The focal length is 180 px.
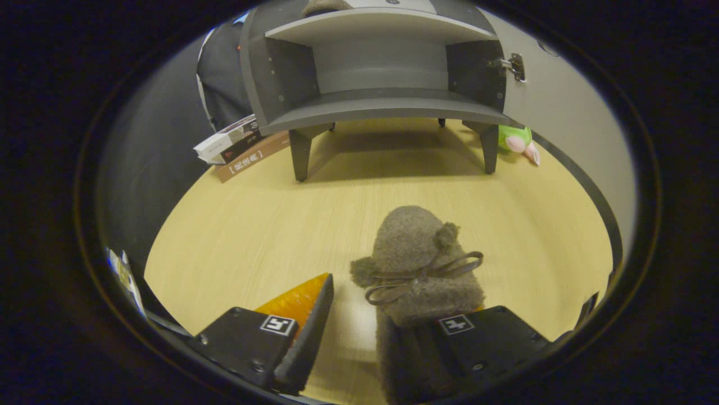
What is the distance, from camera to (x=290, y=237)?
0.224 meters

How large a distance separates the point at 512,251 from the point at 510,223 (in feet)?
0.192

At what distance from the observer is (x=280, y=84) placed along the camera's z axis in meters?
0.205

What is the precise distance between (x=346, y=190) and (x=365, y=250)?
12.9cm

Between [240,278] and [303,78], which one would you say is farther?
[303,78]

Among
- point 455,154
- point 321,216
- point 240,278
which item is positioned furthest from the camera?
point 455,154

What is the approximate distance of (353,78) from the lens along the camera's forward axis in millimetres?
364

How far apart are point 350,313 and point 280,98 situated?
35.2 centimetres

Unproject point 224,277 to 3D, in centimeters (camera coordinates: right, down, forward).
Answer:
(-19.1, 11.3, 17.0)

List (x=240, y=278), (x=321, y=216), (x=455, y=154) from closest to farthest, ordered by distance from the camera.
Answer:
(x=240, y=278)
(x=321, y=216)
(x=455, y=154)

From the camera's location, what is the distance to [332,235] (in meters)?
0.222

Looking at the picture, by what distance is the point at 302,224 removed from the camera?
9.45 inches

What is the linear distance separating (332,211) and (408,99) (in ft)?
0.787

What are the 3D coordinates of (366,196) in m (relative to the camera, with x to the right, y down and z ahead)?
(0.003, -0.015, 0.275)

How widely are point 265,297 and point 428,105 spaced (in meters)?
0.350

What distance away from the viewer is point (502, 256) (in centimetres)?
16.4

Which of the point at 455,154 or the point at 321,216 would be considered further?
the point at 455,154

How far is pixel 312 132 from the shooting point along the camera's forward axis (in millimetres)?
291

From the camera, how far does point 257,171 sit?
0.381 metres

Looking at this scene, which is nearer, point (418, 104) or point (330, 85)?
point (418, 104)

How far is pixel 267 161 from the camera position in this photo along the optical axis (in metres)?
0.413

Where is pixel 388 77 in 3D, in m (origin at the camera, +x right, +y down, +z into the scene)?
(0.063, -0.385, 0.359)

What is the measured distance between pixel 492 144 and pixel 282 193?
0.393m
